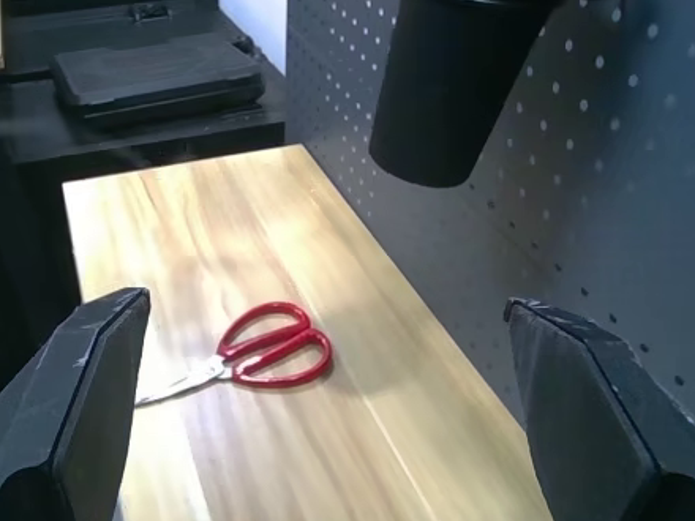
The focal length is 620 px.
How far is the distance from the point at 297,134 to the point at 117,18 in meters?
0.85

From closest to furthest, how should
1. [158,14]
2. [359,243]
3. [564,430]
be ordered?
1. [564,430]
2. [359,243]
3. [158,14]

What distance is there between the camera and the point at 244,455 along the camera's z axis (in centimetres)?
43.8

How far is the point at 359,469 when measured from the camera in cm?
44.1

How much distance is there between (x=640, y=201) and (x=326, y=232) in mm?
358

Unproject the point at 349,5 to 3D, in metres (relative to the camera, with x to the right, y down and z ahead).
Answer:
(0.001, -0.241, 0.603)

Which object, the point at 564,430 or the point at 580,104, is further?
the point at 580,104

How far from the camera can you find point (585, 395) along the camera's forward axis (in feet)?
0.33

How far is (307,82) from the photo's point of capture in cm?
74.4

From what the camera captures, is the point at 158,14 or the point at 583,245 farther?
the point at 158,14

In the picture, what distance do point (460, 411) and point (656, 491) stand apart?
42.1cm

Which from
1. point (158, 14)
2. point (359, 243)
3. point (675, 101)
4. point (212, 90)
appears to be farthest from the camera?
point (158, 14)

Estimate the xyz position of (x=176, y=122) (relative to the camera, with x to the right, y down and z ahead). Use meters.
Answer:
(-0.291, -0.235, 1.046)

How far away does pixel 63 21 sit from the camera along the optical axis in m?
1.38

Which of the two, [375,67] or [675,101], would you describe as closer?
[675,101]

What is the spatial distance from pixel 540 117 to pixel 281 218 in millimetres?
333

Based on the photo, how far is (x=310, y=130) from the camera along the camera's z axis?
76.8 cm

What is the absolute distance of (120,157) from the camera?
3.191ft

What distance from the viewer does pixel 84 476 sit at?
0.08 m

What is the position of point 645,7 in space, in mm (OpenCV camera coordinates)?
(142, -122, 321)

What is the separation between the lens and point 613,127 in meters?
0.35

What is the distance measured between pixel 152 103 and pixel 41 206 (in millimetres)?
246

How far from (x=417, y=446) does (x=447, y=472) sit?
0.03m
